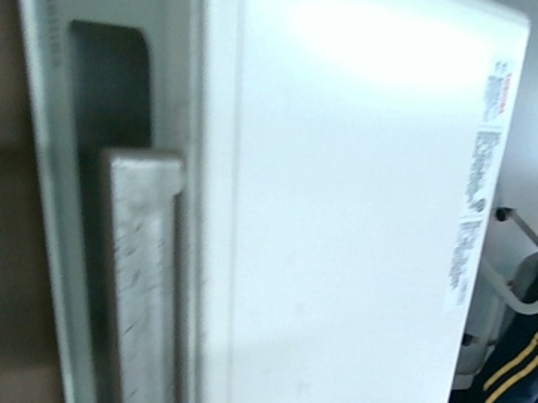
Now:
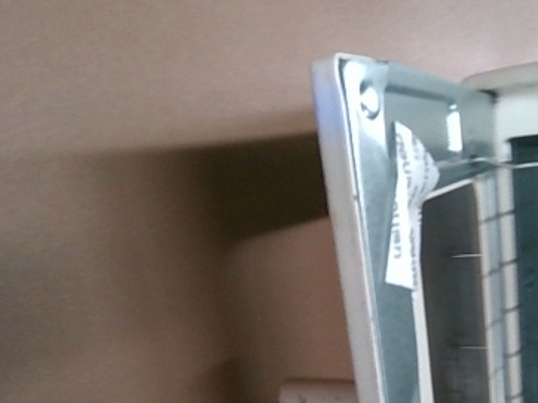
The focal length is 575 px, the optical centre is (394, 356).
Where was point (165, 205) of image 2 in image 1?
out of view
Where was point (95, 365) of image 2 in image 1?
out of view
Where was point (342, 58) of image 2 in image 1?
out of view
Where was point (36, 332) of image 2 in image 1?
out of view
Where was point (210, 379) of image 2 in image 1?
out of view
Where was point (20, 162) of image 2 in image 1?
out of view
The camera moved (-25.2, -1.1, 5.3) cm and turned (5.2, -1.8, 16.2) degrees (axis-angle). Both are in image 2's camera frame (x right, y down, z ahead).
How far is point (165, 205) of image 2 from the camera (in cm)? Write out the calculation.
In image 1: out of view, so can't triangulate
Estimated depth ≈ 18.2 cm
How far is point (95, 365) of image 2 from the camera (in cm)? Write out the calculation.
In image 1: out of view, so can't triangulate
Estimated depth ≈ 17.1 cm
